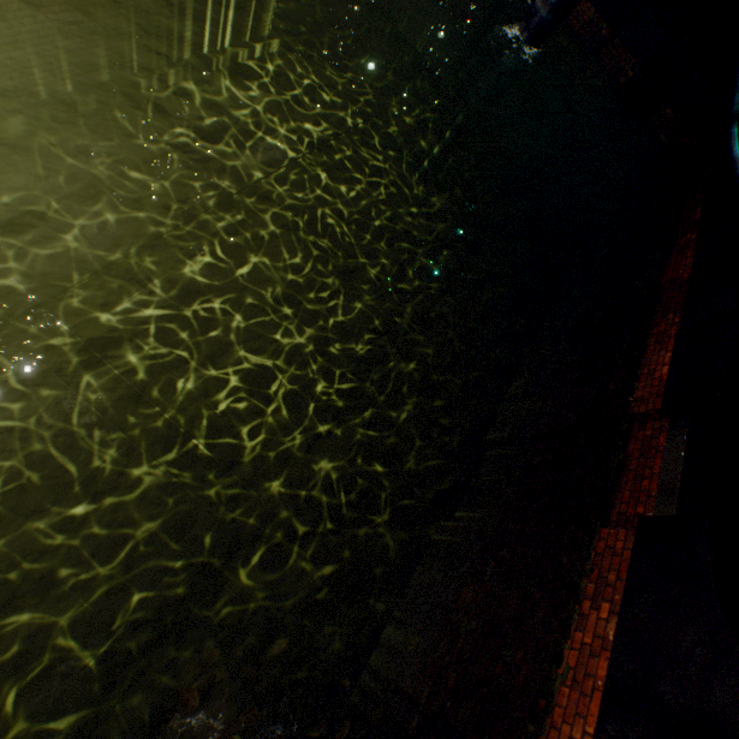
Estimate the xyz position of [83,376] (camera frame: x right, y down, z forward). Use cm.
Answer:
(-455, 12, 605)

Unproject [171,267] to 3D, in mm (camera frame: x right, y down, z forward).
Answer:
(-3788, -1943, 7269)

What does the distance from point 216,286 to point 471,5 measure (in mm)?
10431

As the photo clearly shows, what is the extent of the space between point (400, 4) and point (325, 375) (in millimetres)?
11647

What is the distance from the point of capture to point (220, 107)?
27.4 feet

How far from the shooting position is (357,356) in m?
8.57

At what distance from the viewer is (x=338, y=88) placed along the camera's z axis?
35.3 feet

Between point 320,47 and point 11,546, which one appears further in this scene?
point 320,47

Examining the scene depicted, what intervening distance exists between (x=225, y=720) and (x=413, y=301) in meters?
8.35

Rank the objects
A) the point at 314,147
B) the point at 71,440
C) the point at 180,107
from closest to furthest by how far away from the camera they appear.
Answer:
the point at 71,440
the point at 180,107
the point at 314,147

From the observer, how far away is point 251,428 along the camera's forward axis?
7.09m

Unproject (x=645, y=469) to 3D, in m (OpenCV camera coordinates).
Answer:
(3.44, 1.25, 4.84)

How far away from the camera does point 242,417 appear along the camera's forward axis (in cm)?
708

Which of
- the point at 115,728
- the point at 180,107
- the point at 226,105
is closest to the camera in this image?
the point at 115,728

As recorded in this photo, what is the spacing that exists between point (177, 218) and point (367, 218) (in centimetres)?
470

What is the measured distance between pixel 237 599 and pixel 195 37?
1033 centimetres

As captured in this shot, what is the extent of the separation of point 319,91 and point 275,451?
9.41m

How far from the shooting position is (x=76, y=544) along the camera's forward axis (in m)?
5.54

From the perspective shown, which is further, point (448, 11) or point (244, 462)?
point (448, 11)

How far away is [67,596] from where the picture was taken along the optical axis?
5328 mm

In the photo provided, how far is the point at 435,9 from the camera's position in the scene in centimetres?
1086

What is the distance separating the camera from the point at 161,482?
20.3 feet

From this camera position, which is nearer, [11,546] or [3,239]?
[11,546]
